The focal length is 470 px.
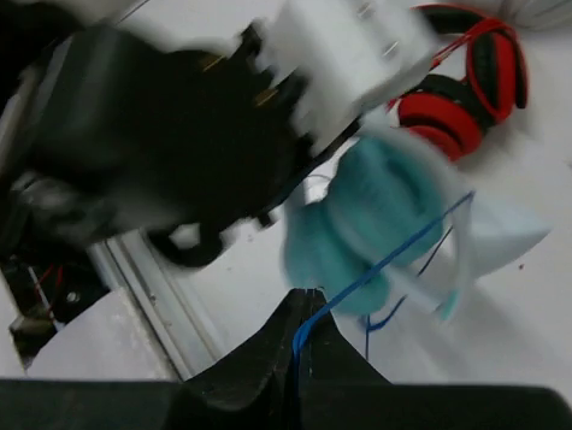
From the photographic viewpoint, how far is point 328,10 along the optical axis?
0.193m

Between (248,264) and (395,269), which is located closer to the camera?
(395,269)

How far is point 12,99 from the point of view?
7.22 inches

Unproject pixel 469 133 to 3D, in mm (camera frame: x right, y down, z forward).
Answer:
(167, -75, 422)

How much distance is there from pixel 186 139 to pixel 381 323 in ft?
1.175

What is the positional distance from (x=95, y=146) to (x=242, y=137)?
4.6 centimetres

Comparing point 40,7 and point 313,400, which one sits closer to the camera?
point 313,400

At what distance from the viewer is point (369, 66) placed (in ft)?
0.615

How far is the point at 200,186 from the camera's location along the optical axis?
0.142m

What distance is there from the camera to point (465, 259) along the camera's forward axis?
0.276 meters

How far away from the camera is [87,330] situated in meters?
0.538

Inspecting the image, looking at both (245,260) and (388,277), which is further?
(245,260)

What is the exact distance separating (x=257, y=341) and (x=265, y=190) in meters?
0.072

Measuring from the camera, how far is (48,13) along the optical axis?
19.0cm

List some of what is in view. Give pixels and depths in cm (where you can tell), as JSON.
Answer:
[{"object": "thin blue cable", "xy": [383, 264]}, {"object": "headphones", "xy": [372, 213], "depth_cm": 29.6}]

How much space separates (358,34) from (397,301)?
1.038 feet

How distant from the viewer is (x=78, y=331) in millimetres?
541

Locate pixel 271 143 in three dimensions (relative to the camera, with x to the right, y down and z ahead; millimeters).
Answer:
(-5, -24, 163)
